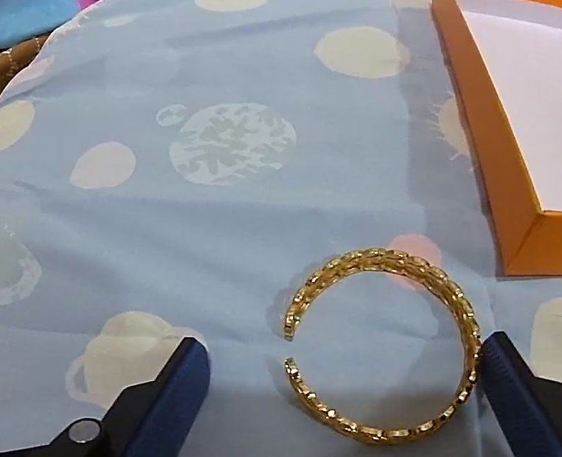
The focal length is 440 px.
the spot at pixel (117, 283) range from camera: 0.141 meters.
viewer distance to the spot at pixel (148, 246): 0.149 meters.
dist the spot at pixel (516, 252) to the spot at pixel (467, 90): 0.090 meters.
deeper object, the spot at pixel (320, 312) vs the spot at pixel (467, 90): The spot at pixel (467, 90).
depth of the spot at pixel (311, 32): 0.229 meters.
estimated depth of the spot at pixel (216, 21): 0.244 meters.
the spot at pixel (516, 252) distance to camera: 0.121 meters.
